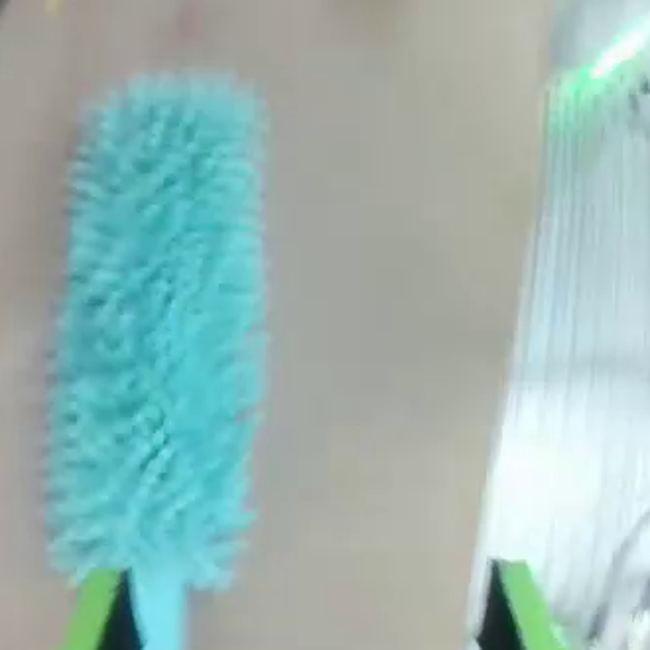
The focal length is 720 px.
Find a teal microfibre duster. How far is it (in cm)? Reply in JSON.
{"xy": [160, 345], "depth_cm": 36.1}
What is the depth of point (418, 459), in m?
0.455
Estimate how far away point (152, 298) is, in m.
0.361
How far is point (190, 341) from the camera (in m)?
0.366
